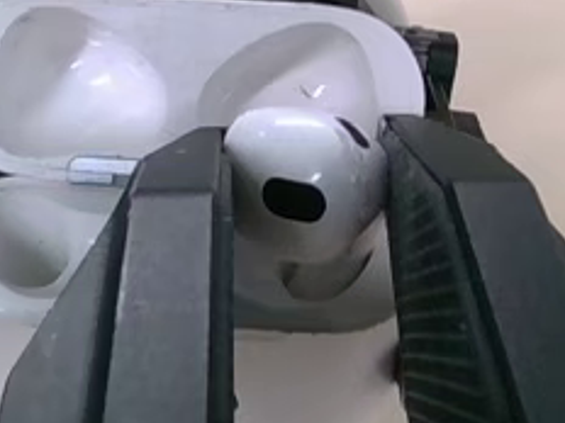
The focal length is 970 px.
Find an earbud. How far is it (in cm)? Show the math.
Location: (308, 171)
Opposite edges: (304, 110), (304, 261)
Apparent size = 261 - 110 = 151 px
True size ≈ 1.6 cm
Depth = focal length × true size / apparent size = 970 × 1.6 / 151 = 10.3 cm
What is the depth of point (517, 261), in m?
0.071
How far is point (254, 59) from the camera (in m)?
0.120
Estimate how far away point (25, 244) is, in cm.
11.4
